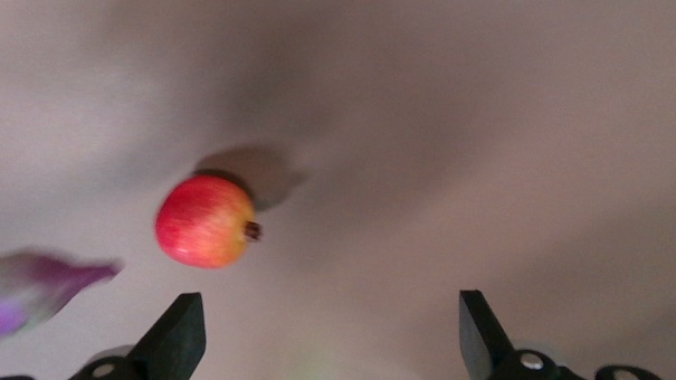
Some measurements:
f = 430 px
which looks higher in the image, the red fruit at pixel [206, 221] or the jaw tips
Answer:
The red fruit at pixel [206, 221] is higher in the image.
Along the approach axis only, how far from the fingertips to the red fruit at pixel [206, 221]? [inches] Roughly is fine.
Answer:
Close to 7 inches.
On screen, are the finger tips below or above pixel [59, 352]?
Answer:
In the photo, the finger tips are above pixel [59, 352].
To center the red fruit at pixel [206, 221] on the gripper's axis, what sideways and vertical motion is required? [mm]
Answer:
It's 106 millimeters left and 22 millimeters down in the gripper's frame.
